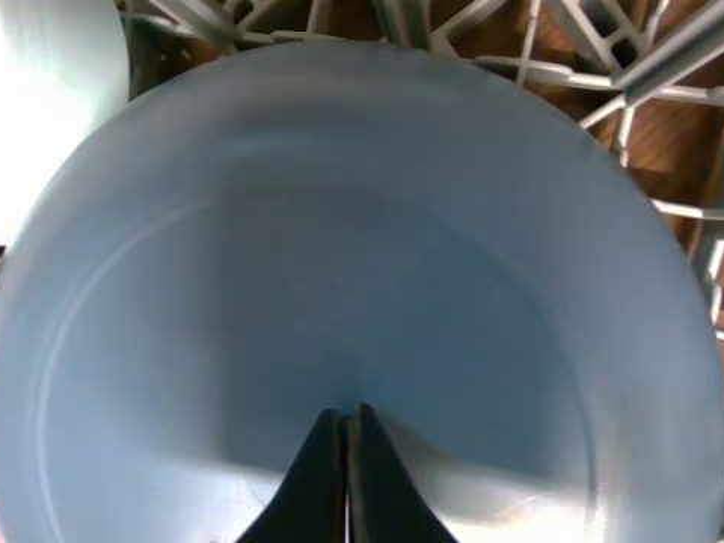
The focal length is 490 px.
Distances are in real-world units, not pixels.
Between the point at (x=653, y=308) and the point at (x=12, y=367), the distance is 13.8 centimetres.
The point at (x=417, y=386) sits 9.4 centimetres from the camera.
In camera coordinates, the point at (x=166, y=503) has a depth of 10.2 centimetres.
The z-distance from the camera to the point at (x=670, y=477) is 9.8 centimetres.
Along the camera's viewing axis, the point at (x=249, y=239) is 9.6 centimetres out.
